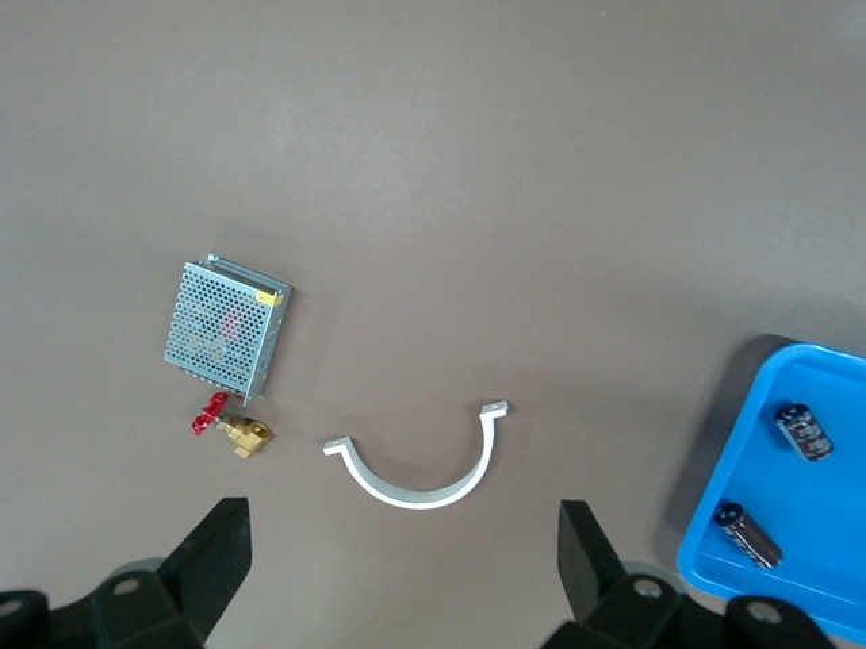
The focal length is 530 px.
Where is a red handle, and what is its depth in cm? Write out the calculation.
Pixel: (203, 422)
Edges: (195, 431), (225, 392)
Apparent span = √((225 − 195)² + (431 − 392)²) = 49 px
Real span ≈ 4.9 cm
Depth = focal length × real span ÷ apparent span = 530 × 4.9 ÷ 49 = 53.0 cm
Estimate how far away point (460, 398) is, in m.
0.544
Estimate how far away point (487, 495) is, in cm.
56.1
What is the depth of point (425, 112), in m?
0.493
